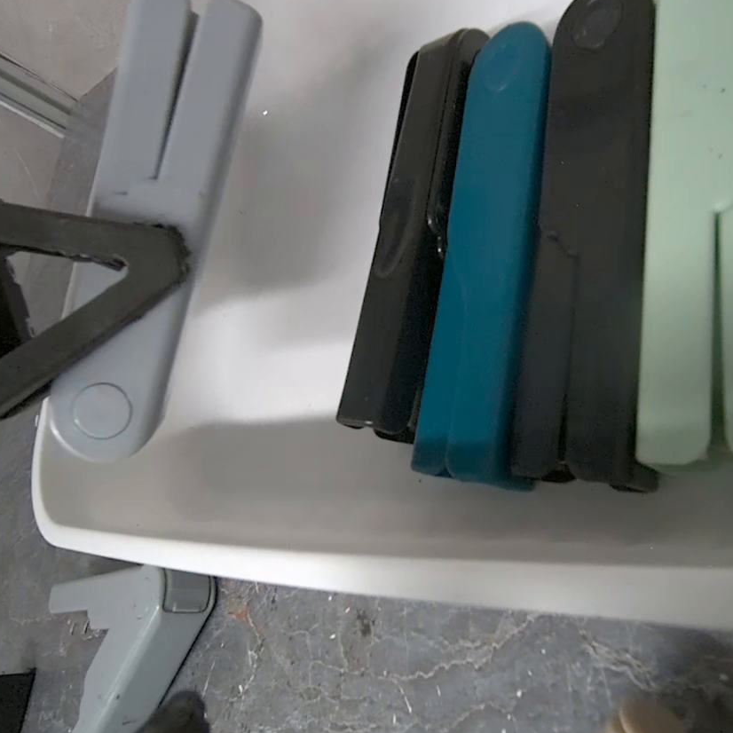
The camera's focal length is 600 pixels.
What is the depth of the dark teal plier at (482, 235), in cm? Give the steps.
Physical span: about 13.7 cm
Endpoints: (472, 481), (491, 39)
Apparent span = sqrt((491 - 472)^2 + (481 - 39)^2) = 442 px
Depth = focal length * physical span / apparent span = 600 * 13.7 / 442 = 18.6 cm
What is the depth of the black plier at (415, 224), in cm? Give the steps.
Physical span: about 13.5 cm
Endpoints: (374, 429), (454, 32)
Apparent span = sqrt((454 - 374)^2 + (429 - 32)^2) = 405 px
Depth = focal length * physical span / apparent span = 600 * 13.5 / 405 = 20.0 cm
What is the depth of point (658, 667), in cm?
15.7
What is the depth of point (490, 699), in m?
0.18
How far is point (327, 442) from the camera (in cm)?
25.3
